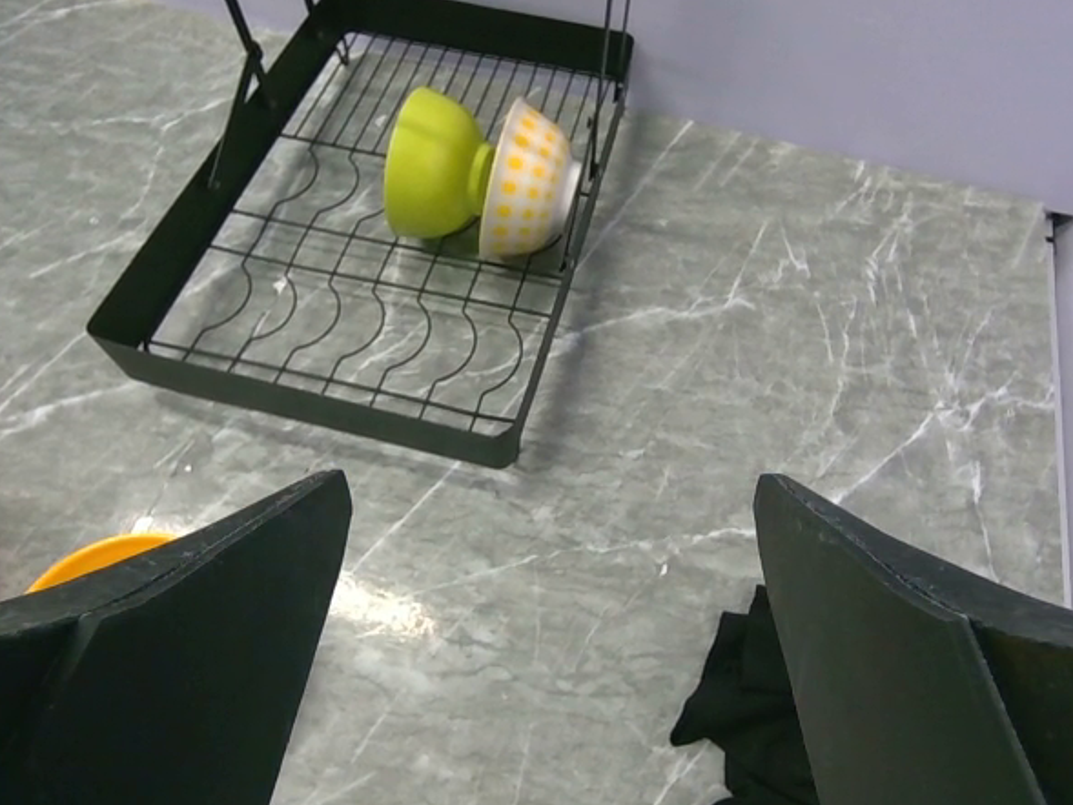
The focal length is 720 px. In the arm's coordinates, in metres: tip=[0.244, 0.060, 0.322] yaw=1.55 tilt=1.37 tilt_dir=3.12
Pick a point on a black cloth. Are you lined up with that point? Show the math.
Black cloth: pixel (738, 707)
Going straight down, the gripper lands at: (558, 681)
Offset right in the image: about 0.102 m
Offset up in the image: about -0.017 m
Image right, in the arm's axes = (cos(yaw), sin(yaw)) = (cos(1.55), sin(1.55)) = (0.021, 1.000)
Image up, in the arm's axes = (-sin(yaw), cos(yaw)) = (-1.000, 0.021)
Move = offset right * image right + offset up * image up = 0.102 * (0.021, 1.000) + (-0.017) * (-1.000, 0.021) = (0.019, 0.102) m
New position = tip + move = (0.244, 0.060) + (0.019, 0.102) = (0.263, 0.162) m
Length of the move = sqrt(0.019^2 + 0.102^2) = 0.104 m
Lined up (within 0.02 m)? 0.104 >= 0.02, so no
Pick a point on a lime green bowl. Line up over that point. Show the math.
Lime green bowl: pixel (439, 157)
Going straight down, the gripper lands at: (558, 681)
Offset right in the image: about -0.087 m
Offset up in the image: about 0.329 m
Image right, in the arm's axes = (cos(yaw), sin(yaw)) = (cos(1.55), sin(1.55)) = (0.021, 1.000)
Image up, in the arm's axes = (-sin(yaw), cos(yaw)) = (-1.000, 0.021)
Move = offset right * image right + offset up * image up = -0.087 * (0.021, 1.000) + 0.329 * (-1.000, 0.021) = (-0.331, -0.080) m
New position = tip + move = (0.244, 0.060) + (-0.331, -0.080) = (-0.087, -0.020) m
Length of the move = sqrt((-0.331)^2 + (-0.080)^2) = 0.341 m
Lined up already (within 0.02 m)? 0.341 >= 0.02, so no
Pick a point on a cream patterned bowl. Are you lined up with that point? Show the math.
Cream patterned bowl: pixel (532, 188)
Going straight down, the gripper lands at: (558, 681)
Offset right in the image: about -0.021 m
Offset up in the image: about 0.302 m
Image right, in the arm's axes = (cos(yaw), sin(yaw)) = (cos(1.55), sin(1.55)) = (0.021, 1.000)
Image up, in the arm's axes = (-sin(yaw), cos(yaw)) = (-1.000, 0.021)
Move = offset right * image right + offset up * image up = -0.021 * (0.021, 1.000) + 0.302 * (-1.000, 0.021) = (-0.302, -0.015) m
New position = tip + move = (0.244, 0.060) + (-0.302, -0.015) = (-0.058, 0.045) m
Length of the move = sqrt((-0.302)^2 + (-0.015)^2) = 0.302 m
Lined up (within 0.02 m)? 0.302 >= 0.02, so no
